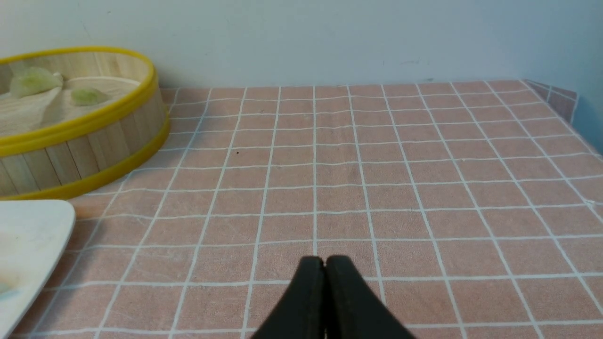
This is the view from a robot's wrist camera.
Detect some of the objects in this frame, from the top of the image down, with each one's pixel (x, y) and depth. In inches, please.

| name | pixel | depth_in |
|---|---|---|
| green fuzzy object | [33, 80] | 21.7 |
| green fuzzy object | [82, 96] | 20.7 |
| round wooden basket | [55, 148] | 15.2 |
| white plate | [34, 235] | 14.1 |

